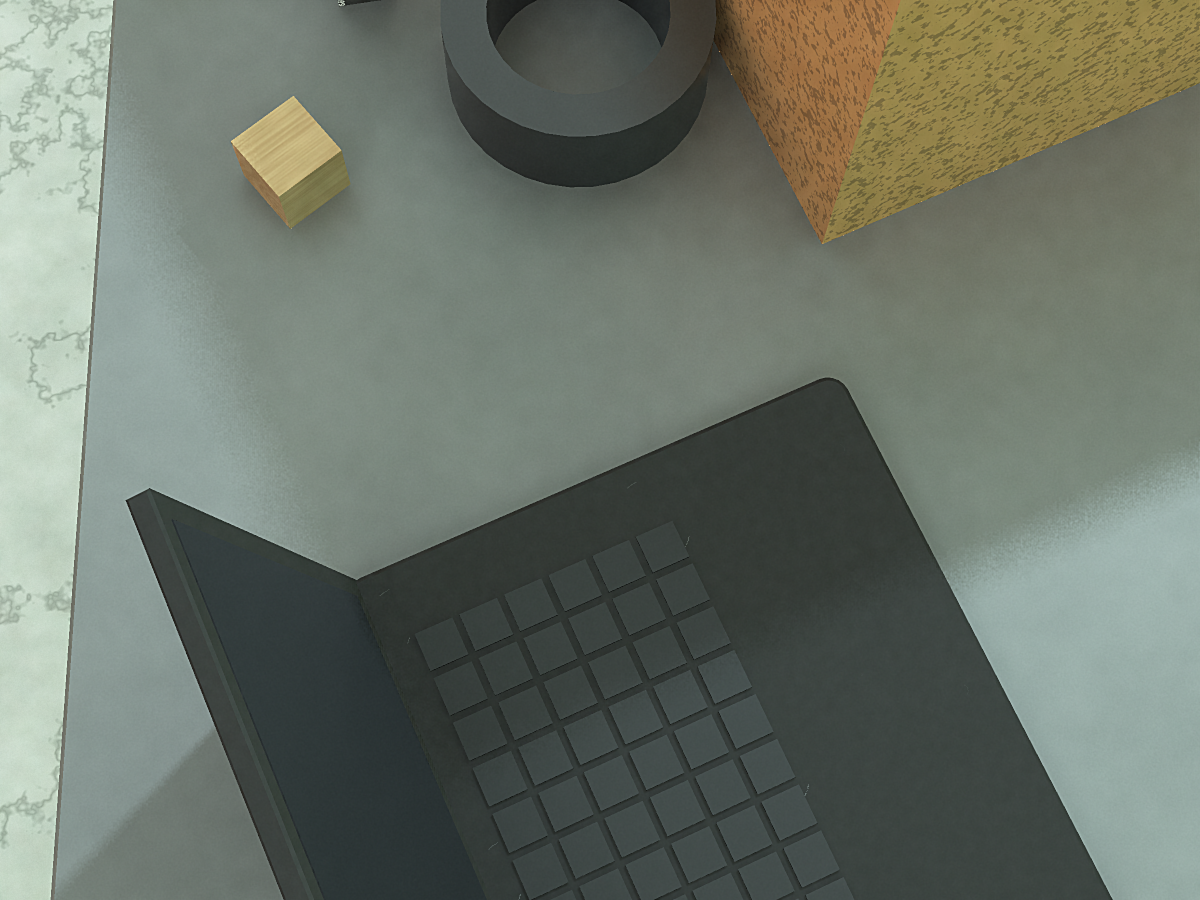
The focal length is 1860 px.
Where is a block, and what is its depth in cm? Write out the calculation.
Location: (291, 162)
Endpoints: (260, 120), (323, 203)
Size in pixels = √((323 - 260)² + (203 - 120)²) = 104 px
True size ≈ 4.3 cm
Depth = focal length × true size / size in pixels = 1860 × 4.3 / 104 = 76.9 cm
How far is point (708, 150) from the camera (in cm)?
80.3
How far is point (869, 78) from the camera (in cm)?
65.6
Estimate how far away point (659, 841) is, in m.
0.70
